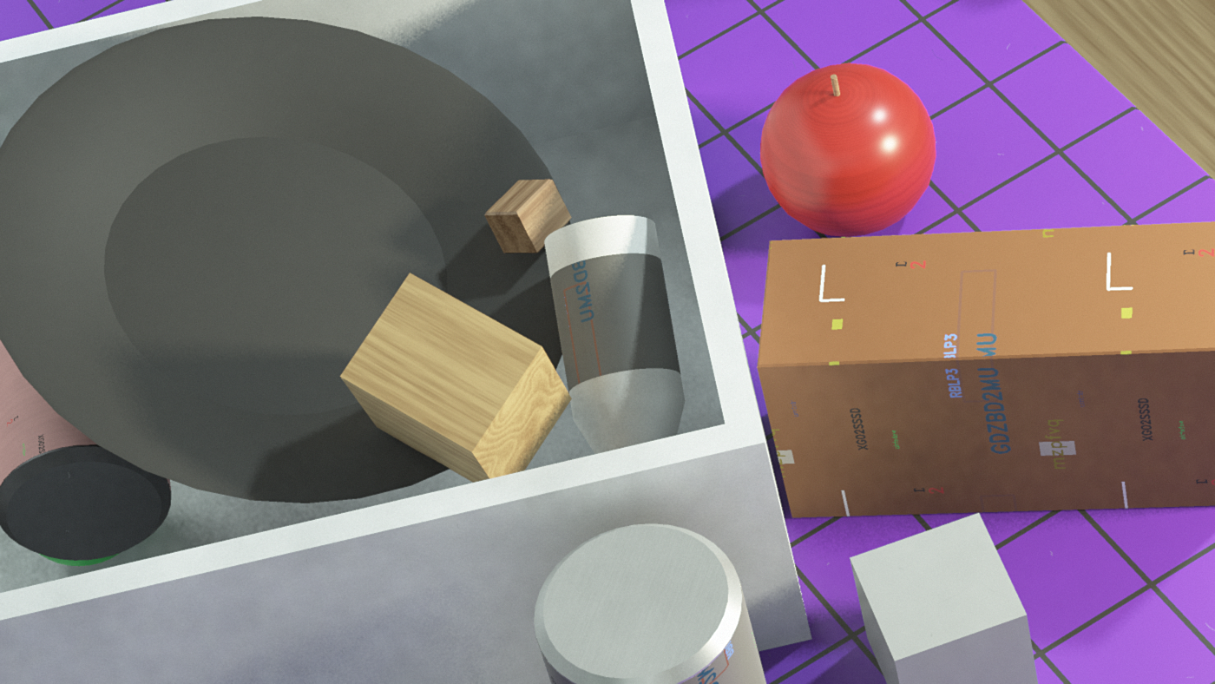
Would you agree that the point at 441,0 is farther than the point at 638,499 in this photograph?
Yes

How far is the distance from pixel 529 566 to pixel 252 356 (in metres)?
0.147

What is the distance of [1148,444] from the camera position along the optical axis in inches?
57.01

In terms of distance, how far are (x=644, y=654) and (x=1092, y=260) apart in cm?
23.9

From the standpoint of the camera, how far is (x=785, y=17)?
5.527 ft

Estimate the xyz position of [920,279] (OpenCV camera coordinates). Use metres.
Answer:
(0.117, -0.024, 1.449)

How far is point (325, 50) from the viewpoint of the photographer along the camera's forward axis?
61.13 inches

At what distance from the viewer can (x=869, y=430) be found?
4.785 ft

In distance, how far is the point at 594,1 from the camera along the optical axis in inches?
63.06

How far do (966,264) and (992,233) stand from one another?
0.017 metres

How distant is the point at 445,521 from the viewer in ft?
4.539

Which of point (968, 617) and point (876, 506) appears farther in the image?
point (876, 506)

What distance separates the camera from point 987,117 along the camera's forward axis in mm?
1625

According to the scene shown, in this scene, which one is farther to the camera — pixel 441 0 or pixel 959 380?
pixel 441 0

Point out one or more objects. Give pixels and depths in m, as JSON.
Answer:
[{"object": "bottle", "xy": [615, 331], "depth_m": 1.452}]

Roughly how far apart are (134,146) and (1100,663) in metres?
0.425

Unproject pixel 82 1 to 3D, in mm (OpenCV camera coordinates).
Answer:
(-240, -156, 1774)

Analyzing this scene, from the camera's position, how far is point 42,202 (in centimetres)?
149.0
